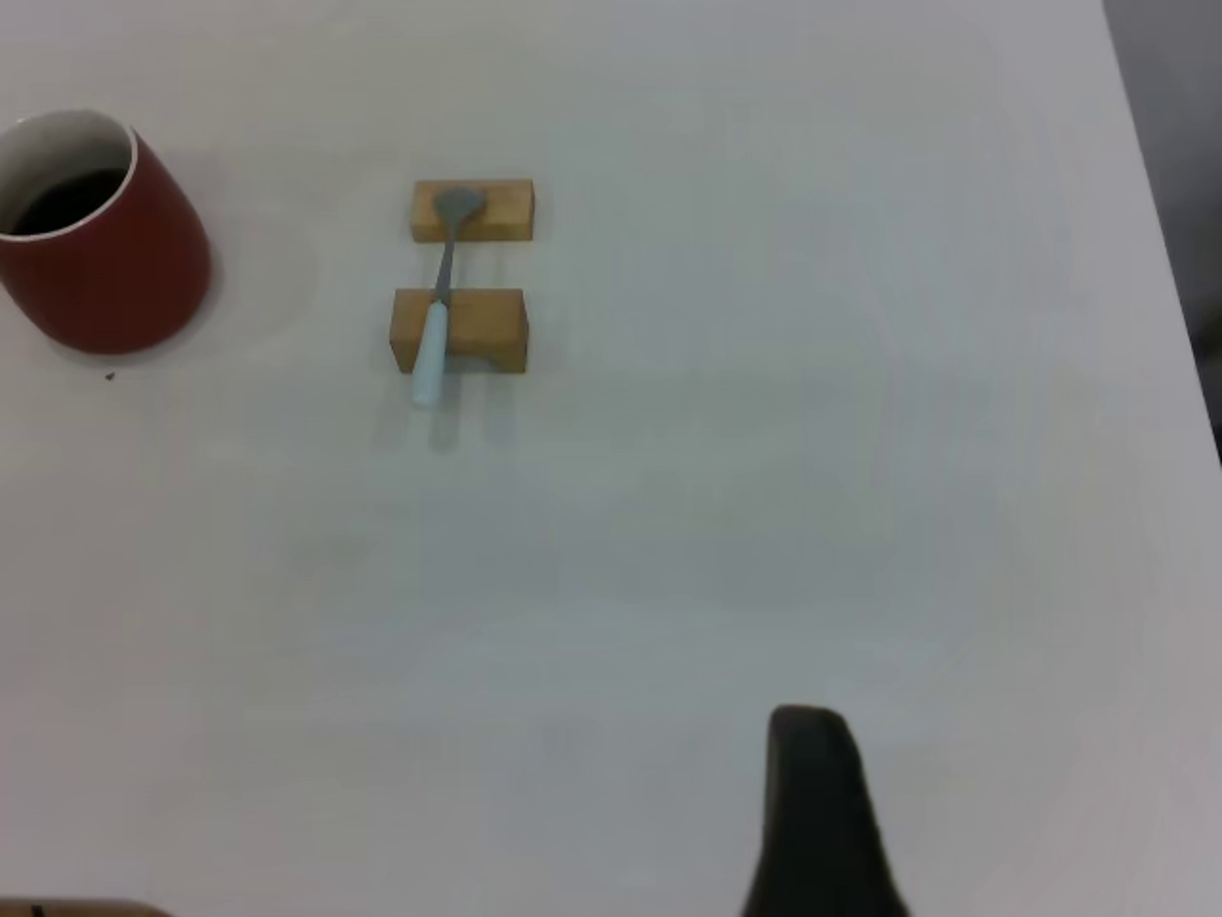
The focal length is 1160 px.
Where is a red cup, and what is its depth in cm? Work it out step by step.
Pixel: (107, 281)
Opposite edges: (105, 117), (105, 352)
Apparent size = 352 - 117 = 235 px
Actual size ≈ 10.8 cm
Depth = focal length × actual size / apparent size = 1160 × 10.8 / 235 = 53.3 cm
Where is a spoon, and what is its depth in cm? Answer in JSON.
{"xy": [455, 205], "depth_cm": 58.7}
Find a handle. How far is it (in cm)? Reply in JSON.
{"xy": [430, 358], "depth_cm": 51.8}
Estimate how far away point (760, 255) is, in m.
0.577
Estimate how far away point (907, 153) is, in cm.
60.2
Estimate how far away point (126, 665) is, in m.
0.493
